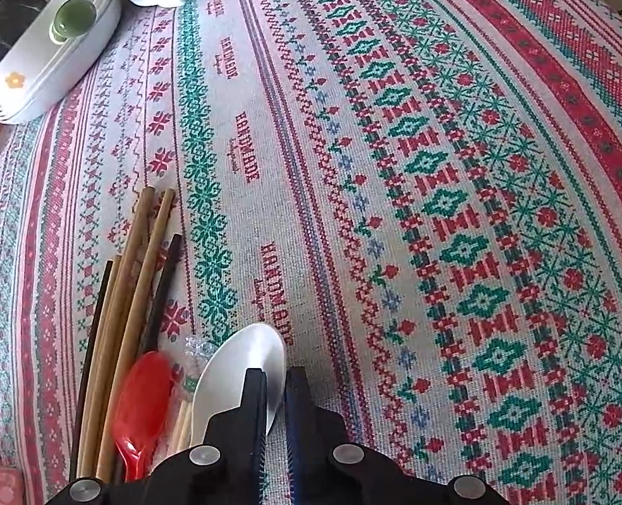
Where along the depth axis is the surface at x=423, y=191, counting from the camera (cm)? 13.0
Where along the depth axis is the surface at x=546, y=54, counting from the camera (cm)? 12.7
Where along the depth axis is the surface at x=529, y=372, counting from the camera (cm)? 9.7
Where along the depth axis is the surface at x=337, y=355, counting from the camera (cm)? 12.2
Where along the depth axis is the surface at x=315, y=201, counting from the camera (cm)? 14.5
Where along the depth axis is the surface at x=289, y=398, counting from the camera (cm)? 10.4
Give me the depth of the surface at x=452, y=419. Use cm. 10.2
how far away is the surface at x=315, y=201 from the surface at x=289, y=398
Use cm. 7.3
